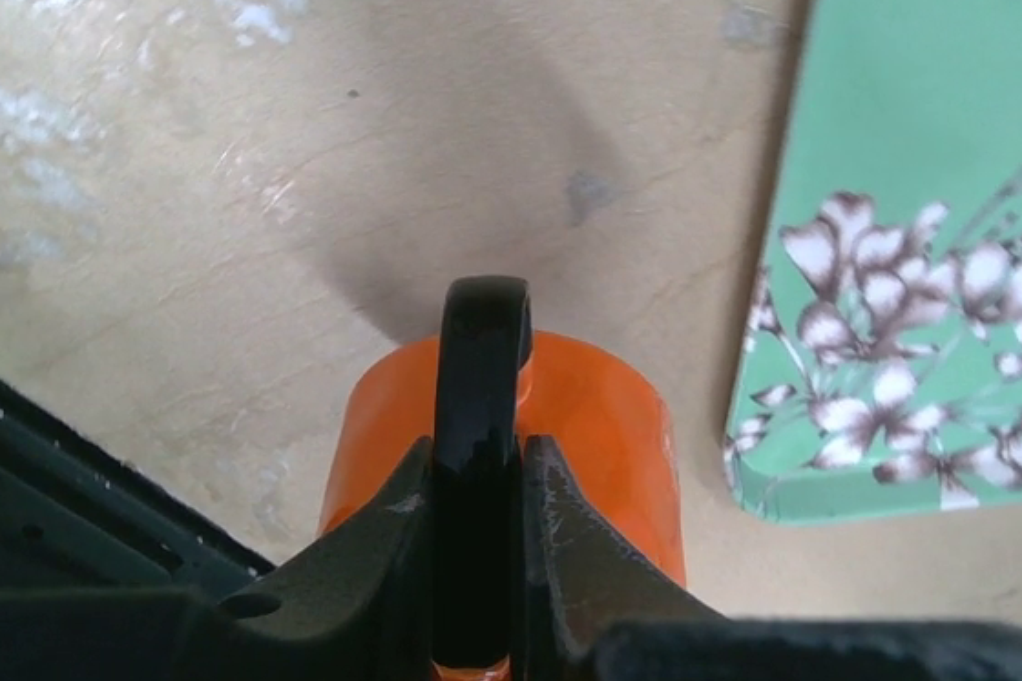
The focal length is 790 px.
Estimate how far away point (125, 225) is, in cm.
22.7
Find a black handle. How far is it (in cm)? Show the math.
Location: (488, 331)
Edge pixels: (460, 667), (491, 276)
Size in pixels = √((491 − 460)² + (667 − 276)²) = 392 px
True size ≈ 6.4 cm
Depth = focal length × true size / size in pixels = 790 × 6.4 / 392 = 12.9 cm
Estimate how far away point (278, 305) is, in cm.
24.9
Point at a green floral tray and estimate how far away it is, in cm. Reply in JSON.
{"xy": [1021, 338], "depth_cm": 31.1}
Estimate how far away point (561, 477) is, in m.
0.122
